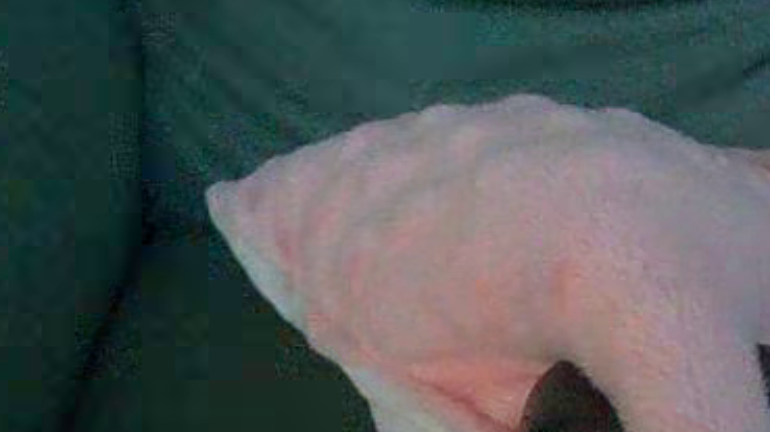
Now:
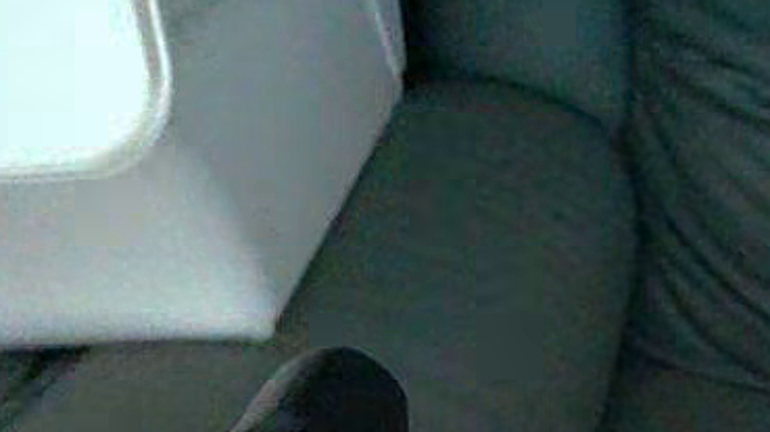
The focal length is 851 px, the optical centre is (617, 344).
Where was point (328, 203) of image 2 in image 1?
out of view
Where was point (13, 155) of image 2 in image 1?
out of view
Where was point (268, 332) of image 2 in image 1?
out of view
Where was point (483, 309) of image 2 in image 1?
out of view
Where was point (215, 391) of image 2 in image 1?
out of view
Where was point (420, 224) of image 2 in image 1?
out of view
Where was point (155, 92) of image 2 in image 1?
out of view
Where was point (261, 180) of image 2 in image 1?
out of view
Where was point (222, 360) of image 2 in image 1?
out of view
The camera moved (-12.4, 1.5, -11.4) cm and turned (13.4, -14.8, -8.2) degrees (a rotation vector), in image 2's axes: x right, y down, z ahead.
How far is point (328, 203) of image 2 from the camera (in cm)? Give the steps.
Same point in image 1: out of view, so can't triangulate
Depth by eye: about 40.1 cm
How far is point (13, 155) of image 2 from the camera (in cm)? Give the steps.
Same point in image 1: out of view, so can't triangulate
Depth by eye: about 20.8 cm
